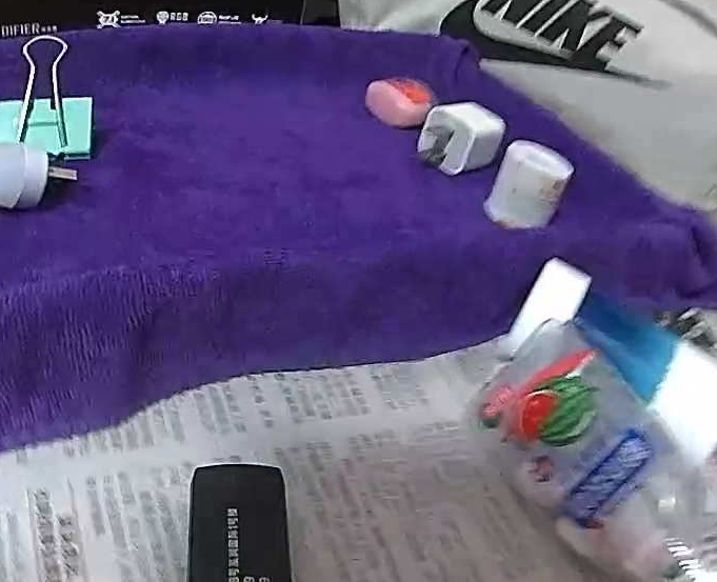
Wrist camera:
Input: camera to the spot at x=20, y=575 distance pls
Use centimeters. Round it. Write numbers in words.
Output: Eleven centimetres.
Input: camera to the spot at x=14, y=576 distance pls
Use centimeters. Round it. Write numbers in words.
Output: Eleven centimetres.
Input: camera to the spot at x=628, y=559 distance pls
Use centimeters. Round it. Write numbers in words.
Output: Fourteen centimetres.
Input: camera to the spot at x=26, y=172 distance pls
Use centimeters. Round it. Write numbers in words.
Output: Nineteen centimetres.
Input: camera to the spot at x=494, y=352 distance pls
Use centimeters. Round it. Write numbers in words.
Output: Twenty-one centimetres.
